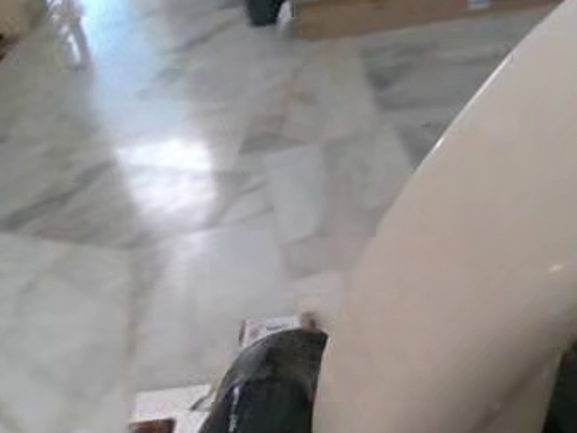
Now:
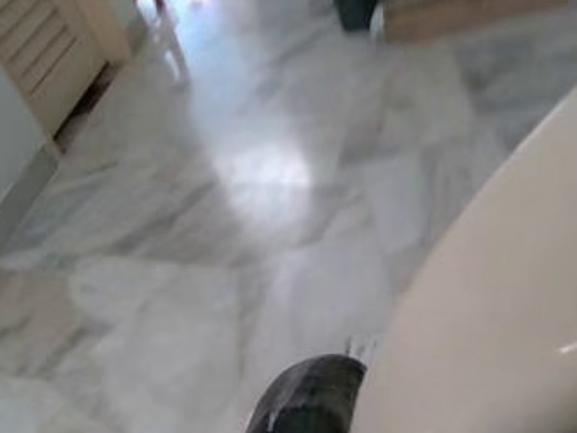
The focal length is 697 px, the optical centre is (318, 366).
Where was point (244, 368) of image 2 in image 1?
[135, 350]
